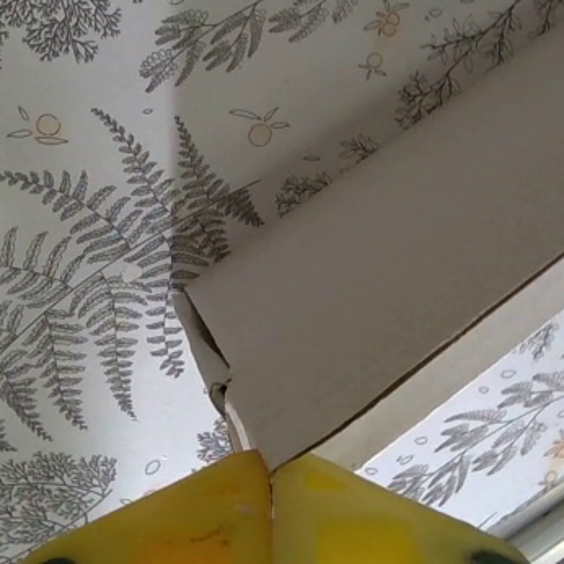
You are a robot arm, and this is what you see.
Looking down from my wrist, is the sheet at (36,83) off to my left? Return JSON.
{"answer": true}
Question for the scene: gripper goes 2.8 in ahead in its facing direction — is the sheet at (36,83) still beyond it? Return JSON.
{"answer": true}
